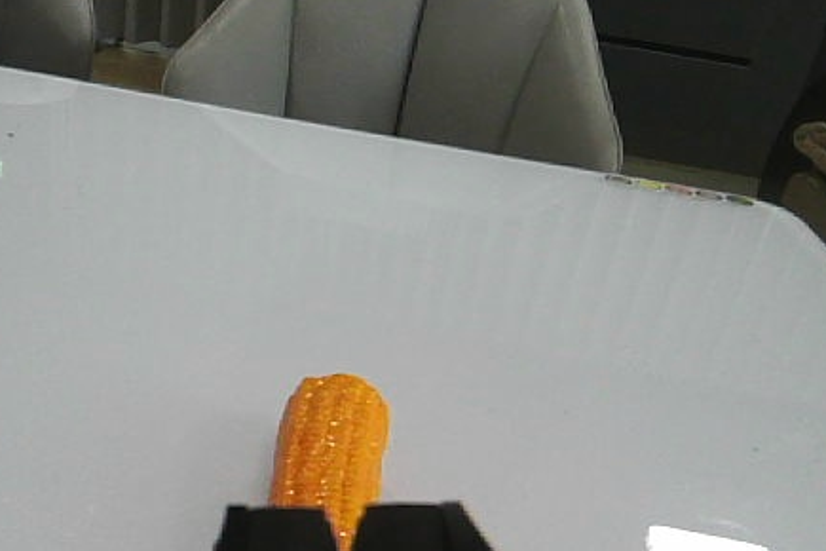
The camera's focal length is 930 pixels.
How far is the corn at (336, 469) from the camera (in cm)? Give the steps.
True size ≈ 4.2 cm
Endpoints: (276, 460), (381, 476)
Apparent size = √((381 - 276)² + (476 - 460)²) = 106 px
Distance from the camera = focal length · true size / apparent size = 930 · 4.2 / 106 = 36.8 cm
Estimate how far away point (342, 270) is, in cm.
60.8
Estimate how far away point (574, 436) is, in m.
0.475
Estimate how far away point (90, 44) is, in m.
1.069
